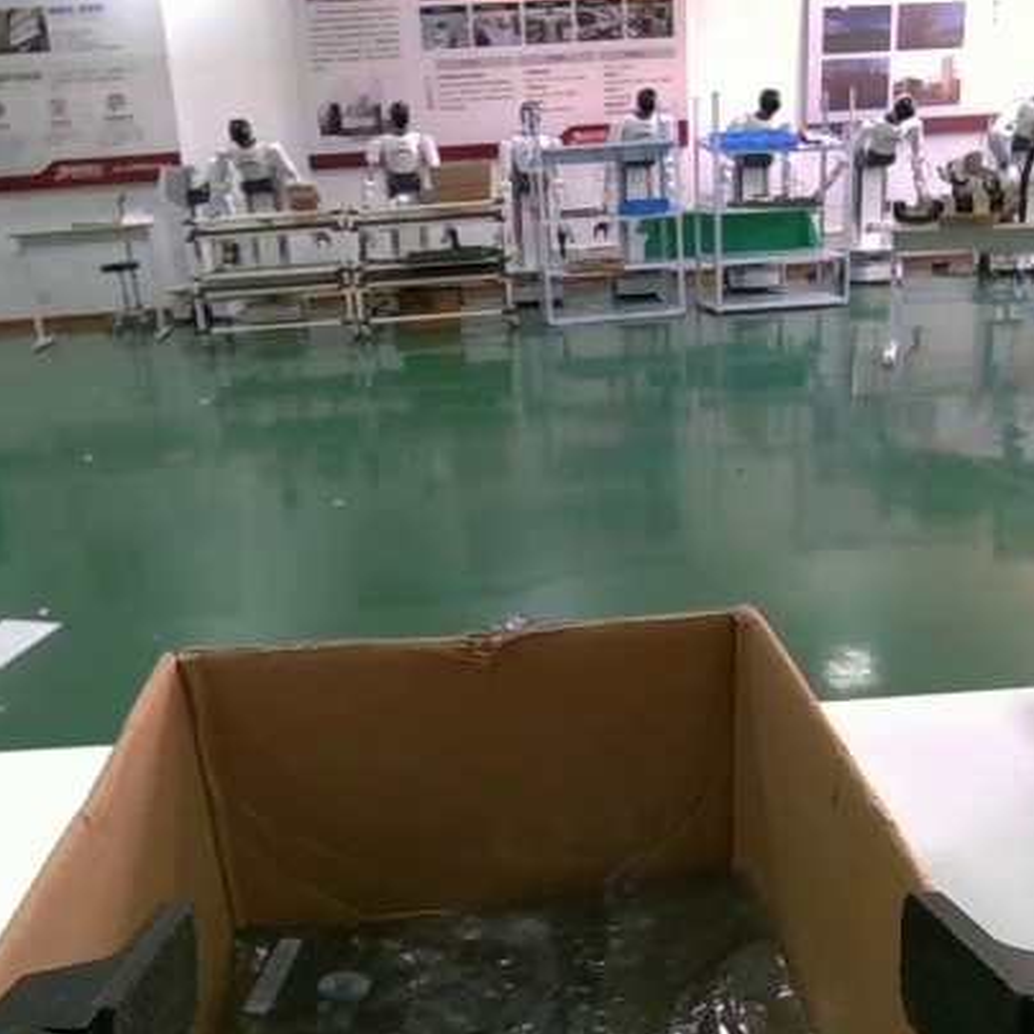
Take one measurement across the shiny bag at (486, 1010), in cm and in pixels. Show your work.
Actual size: about 21.3 cm
Opposite edges: (235, 1030), (792, 987)
Size in the image = sqrt((792 - 235)^2 + (1030 - 987)^2) = 559 px
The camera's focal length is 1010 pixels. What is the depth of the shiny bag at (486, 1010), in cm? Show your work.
Depth = focal length * actual size / size in the image = 1010 * 21.3 / 559 = 38.5 cm
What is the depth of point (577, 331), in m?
6.133
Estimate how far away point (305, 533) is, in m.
3.187
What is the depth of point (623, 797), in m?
0.437
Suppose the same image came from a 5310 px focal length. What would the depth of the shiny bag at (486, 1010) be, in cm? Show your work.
Depth = focal length * actual size / size in the image = 5310 * 21.3 / 559 = 202.3 cm
